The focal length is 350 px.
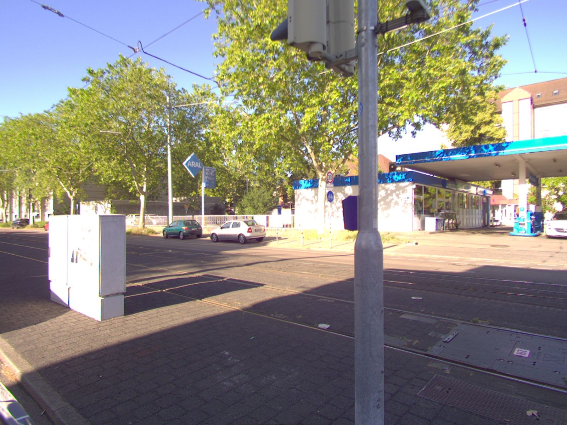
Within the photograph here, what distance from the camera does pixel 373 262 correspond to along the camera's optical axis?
11.2 m

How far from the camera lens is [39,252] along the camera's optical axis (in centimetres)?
1478

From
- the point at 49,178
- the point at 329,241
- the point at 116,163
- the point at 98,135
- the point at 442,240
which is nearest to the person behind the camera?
the point at 442,240

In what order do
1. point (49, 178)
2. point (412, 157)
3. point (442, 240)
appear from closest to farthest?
point (442, 240), point (412, 157), point (49, 178)

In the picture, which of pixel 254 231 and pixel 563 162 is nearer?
pixel 254 231

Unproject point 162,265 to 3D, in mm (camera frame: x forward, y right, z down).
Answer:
(10060, -3466, 1474)

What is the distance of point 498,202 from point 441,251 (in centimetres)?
4047

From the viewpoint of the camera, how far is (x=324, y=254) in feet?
47.9

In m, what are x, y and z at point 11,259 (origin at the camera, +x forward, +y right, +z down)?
(12.26, -9.63, 1.60)

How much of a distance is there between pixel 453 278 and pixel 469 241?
1168cm

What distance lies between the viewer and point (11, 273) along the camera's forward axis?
878 cm

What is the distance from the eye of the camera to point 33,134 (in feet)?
126

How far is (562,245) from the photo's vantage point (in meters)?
16.1

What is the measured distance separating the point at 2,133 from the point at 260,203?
1709 inches

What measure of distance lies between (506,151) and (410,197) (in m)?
5.70

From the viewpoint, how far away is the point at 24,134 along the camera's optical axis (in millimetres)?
38511

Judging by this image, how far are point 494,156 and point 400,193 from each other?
5541mm

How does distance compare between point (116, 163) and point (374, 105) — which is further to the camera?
point (116, 163)

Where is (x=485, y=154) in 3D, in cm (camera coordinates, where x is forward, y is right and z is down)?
(2013, 1132, -315)

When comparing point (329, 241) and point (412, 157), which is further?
point (412, 157)

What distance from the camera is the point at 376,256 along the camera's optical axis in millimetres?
13894

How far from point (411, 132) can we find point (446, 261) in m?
11.2

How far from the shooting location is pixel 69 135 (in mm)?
26576
